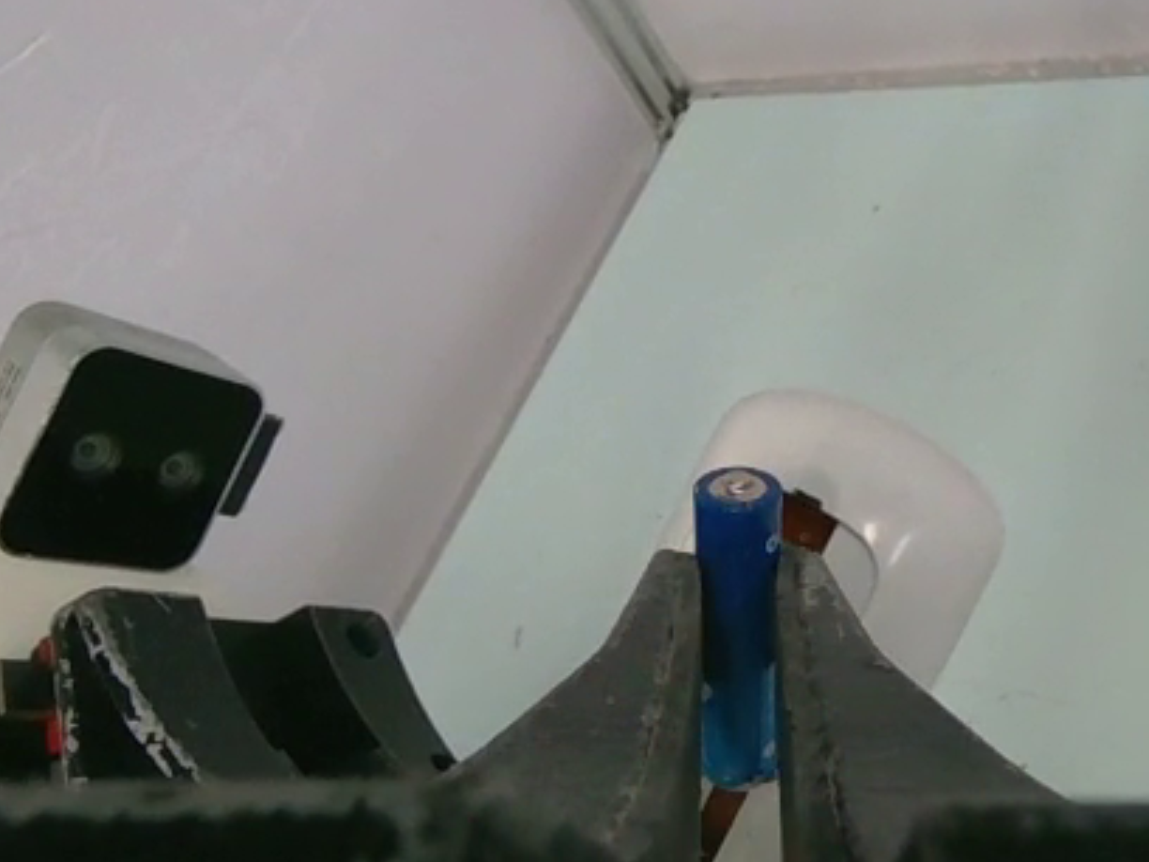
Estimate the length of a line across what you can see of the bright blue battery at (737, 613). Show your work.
Actual span ≈ 3.7 cm
Edges: (737, 469), (737, 787)
Span in pixels = 787 - 469 = 318 px
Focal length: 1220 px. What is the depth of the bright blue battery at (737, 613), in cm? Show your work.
Depth = focal length · actual span / span in pixels = 1220 · 3.7 / 318 = 14.2 cm
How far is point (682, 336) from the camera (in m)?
0.762
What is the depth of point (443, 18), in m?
0.781
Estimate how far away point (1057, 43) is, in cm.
76.8
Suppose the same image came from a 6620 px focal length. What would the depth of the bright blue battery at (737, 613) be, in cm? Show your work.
Depth = focal length · actual span / span in pixels = 6620 · 3.7 / 318 = 77.0 cm
